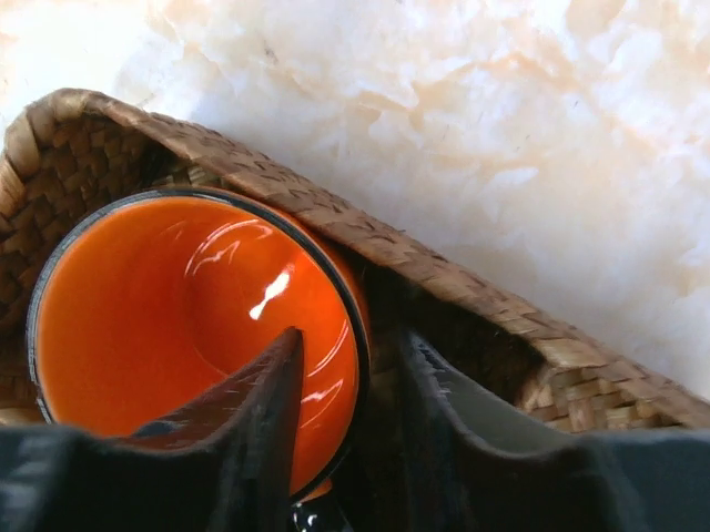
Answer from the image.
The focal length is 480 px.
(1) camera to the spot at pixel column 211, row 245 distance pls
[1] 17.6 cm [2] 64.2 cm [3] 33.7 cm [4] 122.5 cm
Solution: [1] 17.6 cm
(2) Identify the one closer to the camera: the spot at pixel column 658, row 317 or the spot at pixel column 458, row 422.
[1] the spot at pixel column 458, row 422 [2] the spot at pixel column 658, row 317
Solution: [1] the spot at pixel column 458, row 422
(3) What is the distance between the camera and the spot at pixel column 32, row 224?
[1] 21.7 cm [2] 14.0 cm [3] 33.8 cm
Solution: [2] 14.0 cm
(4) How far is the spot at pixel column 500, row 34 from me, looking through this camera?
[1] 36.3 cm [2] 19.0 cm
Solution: [2] 19.0 cm
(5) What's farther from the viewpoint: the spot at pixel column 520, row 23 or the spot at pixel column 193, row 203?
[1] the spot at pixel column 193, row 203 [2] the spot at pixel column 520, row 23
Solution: [2] the spot at pixel column 520, row 23
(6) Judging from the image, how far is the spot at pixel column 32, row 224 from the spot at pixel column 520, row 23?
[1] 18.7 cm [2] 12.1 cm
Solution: [1] 18.7 cm
